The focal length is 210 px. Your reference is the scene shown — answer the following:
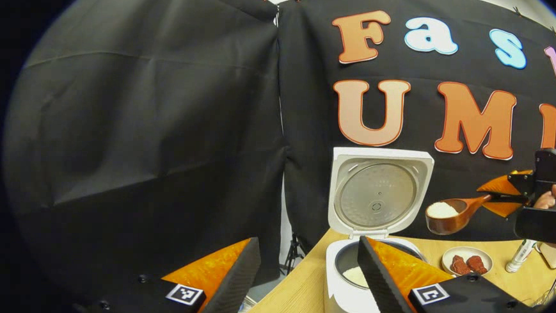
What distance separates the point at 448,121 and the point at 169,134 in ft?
3.044

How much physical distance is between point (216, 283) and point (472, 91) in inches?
34.80

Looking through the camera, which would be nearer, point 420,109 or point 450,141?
point 450,141

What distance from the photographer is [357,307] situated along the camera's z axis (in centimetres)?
20.1

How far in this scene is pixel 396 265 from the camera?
0.282ft

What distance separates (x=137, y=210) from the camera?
453 millimetres

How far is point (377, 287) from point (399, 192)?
0.392 m

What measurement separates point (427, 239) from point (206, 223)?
0.878 metres

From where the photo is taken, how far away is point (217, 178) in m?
0.697

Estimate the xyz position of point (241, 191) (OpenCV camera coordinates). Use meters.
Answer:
(-0.148, 0.156, 0.802)

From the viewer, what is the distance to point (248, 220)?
33.15 inches

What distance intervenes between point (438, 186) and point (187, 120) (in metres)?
0.918

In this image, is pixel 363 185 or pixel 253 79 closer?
pixel 363 185

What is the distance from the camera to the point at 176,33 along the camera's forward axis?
0.508 m

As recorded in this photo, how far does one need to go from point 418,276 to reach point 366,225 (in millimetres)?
434

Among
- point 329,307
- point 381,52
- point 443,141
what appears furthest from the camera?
point 381,52

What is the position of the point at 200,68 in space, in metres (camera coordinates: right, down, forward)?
(-0.271, -0.332, 0.601)

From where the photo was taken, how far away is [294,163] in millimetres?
1018

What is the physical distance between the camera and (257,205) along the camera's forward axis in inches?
34.92

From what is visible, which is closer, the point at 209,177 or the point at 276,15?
the point at 209,177

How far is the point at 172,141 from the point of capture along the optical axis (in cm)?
54.5

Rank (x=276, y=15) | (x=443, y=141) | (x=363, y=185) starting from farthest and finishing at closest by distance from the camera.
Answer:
(x=276, y=15) → (x=443, y=141) → (x=363, y=185)

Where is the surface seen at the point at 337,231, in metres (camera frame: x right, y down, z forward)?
(0.142, 0.211, 0.457)
